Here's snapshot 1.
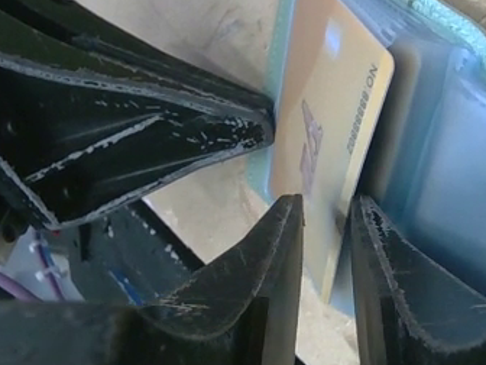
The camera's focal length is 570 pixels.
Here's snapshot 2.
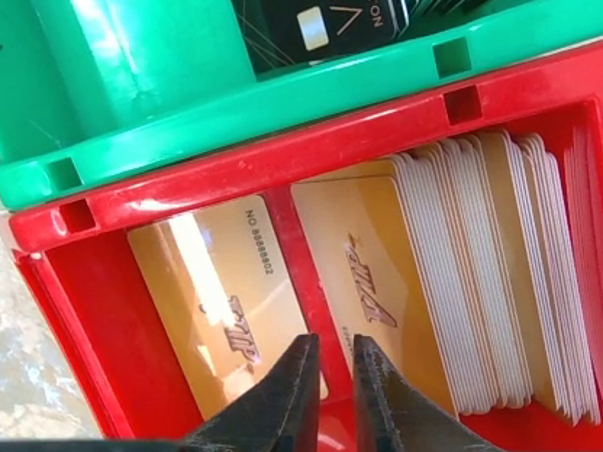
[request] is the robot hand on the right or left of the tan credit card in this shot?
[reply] right
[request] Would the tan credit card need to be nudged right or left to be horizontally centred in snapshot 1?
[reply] left
